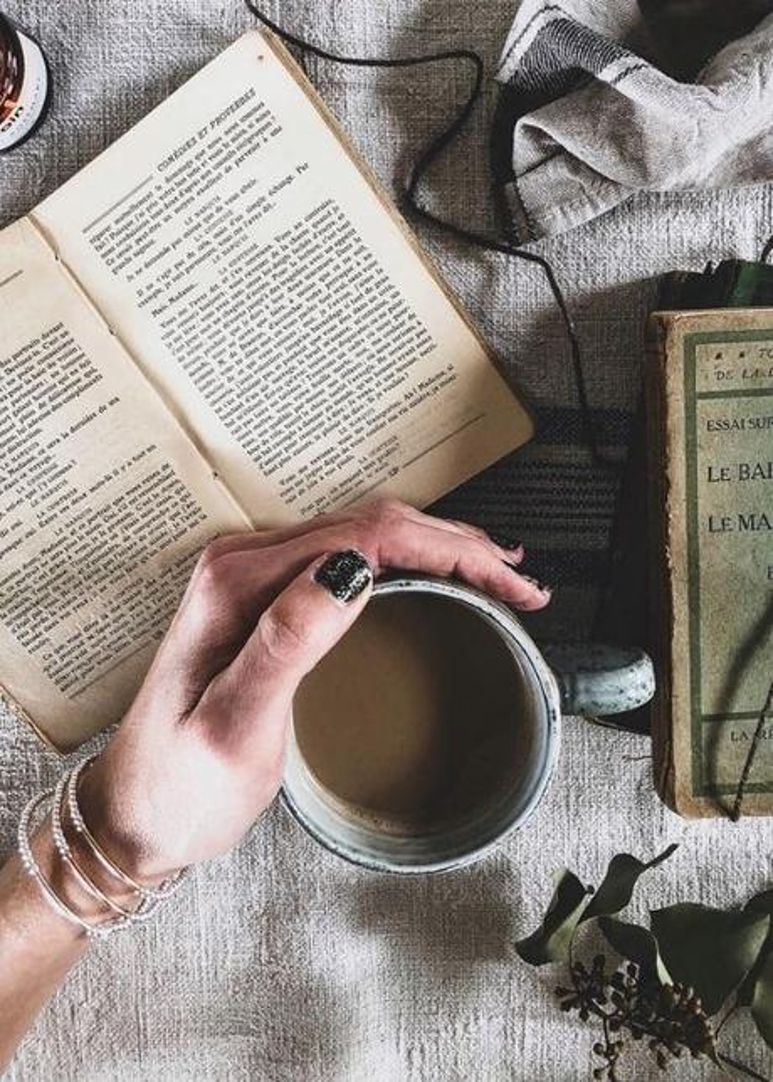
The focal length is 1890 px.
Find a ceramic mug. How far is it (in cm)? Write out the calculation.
Pixel: (521, 797)
Edge pixels: (336, 854), (636, 649)
Size in the image = √((636 − 336)² + (854 − 649)²) = 363 px
Real size ≈ 12.1 cm
Distance from the camera = focal length × real size ÷ size in the image = 1890 × 12.1 ÷ 363 = 63.0 cm
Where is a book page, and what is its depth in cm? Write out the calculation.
Pixel: (281, 298)
Edge pixels: (140, 123), (439, 493)
Size in the image = √((439 − 140)² + (493 − 123)²) = 476 px
Real size ≈ 17.8 cm
Distance from the camera = focal length × real size ÷ size in the image = 1890 × 17.8 ÷ 476 = 70.7 cm
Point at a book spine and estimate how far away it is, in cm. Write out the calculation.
Pixel: (659, 556)
Edge pixels: (656, 315), (669, 805)
Size in the image = √((669 − 656)² + (805 − 315)²) = 490 px
Real size ≈ 17.4 cm
Distance from the camera = focal length × real size ÷ size in the image = 1890 × 17.4 ÷ 490 = 67.1 cm
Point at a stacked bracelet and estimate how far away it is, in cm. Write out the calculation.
Pixel: (76, 867)
Edge pixels: (32, 798), (133, 923)
Size in the image = √((133 − 32)² + (923 − 798)²) = 161 px
Real size ≈ 5.8 cm
Distance from the camera = focal length × real size ÷ size in the image = 1890 × 5.8 ÷ 161 = 68.1 cm
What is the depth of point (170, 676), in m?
0.632
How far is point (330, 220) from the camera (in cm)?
70.1
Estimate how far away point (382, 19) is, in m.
0.707
